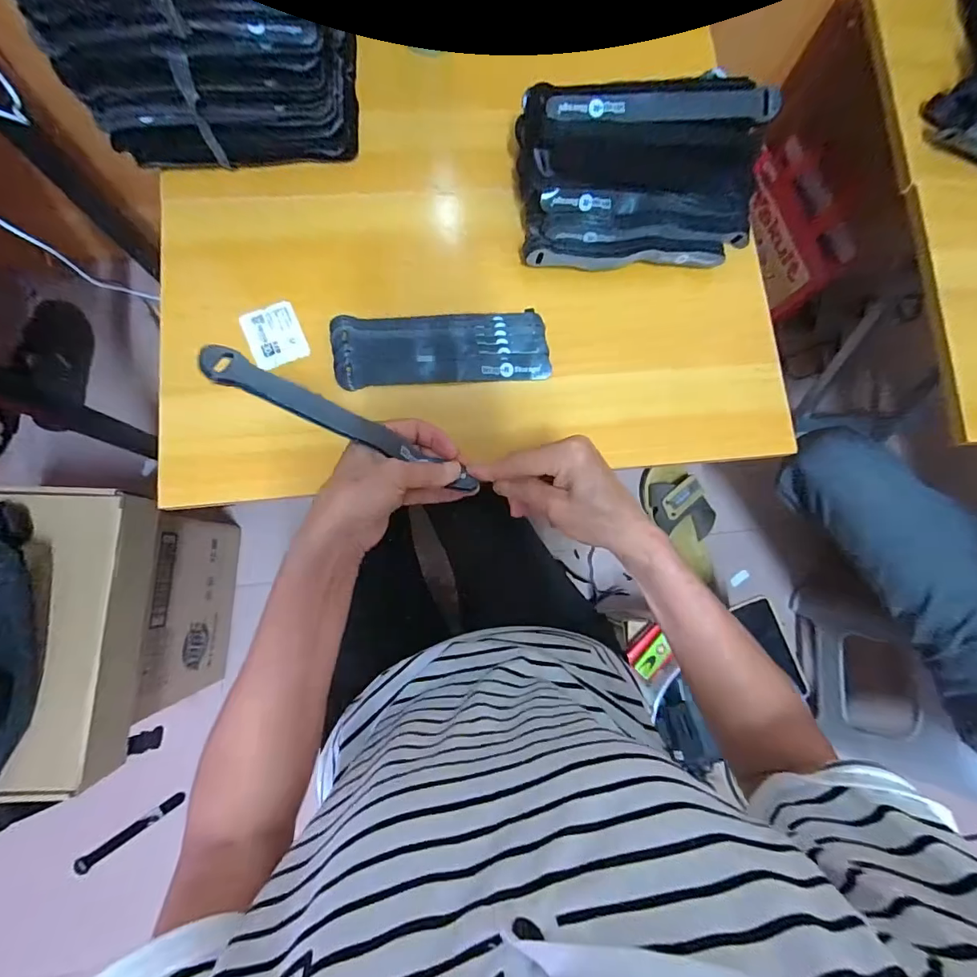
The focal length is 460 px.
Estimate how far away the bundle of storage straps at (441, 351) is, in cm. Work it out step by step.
Edges: (331, 353), (549, 348)
Actual size ≈ 20.8 cm
Size in pixels = sqrt((549 - 331)^2 + (353 - 348)^2) = 218 px
Distance from the camera = focal length * actual size / size in pixels = 460 * 20.8 / 218 = 43.9 cm
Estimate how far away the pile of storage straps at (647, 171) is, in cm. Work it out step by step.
Edges: (516, 118), (774, 118)
Actual size ≈ 24.6 cm
Size in pixels = 774 - 516 = 258 px
Distance from the camera = focal length * actual size / size in pixels = 460 * 24.6 / 258 = 43.9 cm
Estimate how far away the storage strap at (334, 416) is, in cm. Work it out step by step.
Edges: (198, 353), (473, 491)
Actual size ≈ 21.3 cm
Size in pixels = sqrt((473 - 198)^2 + (491 - 353)^2) = 308 px
Distance from the camera = focal length * actual size / size in pixels = 460 * 21.3 / 308 = 31.8 cm
